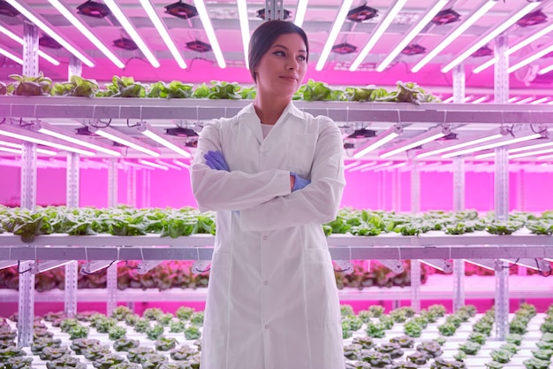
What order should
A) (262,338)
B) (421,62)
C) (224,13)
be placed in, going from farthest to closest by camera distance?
1. (224,13)
2. (421,62)
3. (262,338)

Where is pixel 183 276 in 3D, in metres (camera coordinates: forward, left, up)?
(4.46, 0.90, -0.88)

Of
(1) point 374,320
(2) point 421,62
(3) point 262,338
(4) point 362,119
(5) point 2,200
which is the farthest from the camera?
(5) point 2,200

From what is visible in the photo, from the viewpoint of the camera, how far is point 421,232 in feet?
9.97

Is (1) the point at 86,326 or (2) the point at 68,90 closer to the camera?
(2) the point at 68,90

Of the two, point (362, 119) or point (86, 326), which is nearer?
point (362, 119)

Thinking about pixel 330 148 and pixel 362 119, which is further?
pixel 362 119

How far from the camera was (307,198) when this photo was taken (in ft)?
6.20

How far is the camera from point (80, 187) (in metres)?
7.08

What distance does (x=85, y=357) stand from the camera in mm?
3213

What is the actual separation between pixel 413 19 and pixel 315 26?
164 cm

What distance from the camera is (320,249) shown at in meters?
2.01

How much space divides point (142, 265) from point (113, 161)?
236cm

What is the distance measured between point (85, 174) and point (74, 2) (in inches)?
121

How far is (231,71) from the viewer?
737 centimetres

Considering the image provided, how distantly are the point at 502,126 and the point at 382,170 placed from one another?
3520mm

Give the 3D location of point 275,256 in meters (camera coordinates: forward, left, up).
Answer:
(1.94, 0.01, -0.30)

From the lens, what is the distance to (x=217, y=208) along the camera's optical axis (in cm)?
192

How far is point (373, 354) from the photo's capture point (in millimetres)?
3178

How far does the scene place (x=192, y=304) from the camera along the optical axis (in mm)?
6723

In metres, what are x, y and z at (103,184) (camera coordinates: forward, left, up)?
(7.22, 2.69, 0.00)

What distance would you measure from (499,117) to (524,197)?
18.1 feet

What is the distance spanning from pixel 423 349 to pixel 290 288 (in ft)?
6.16
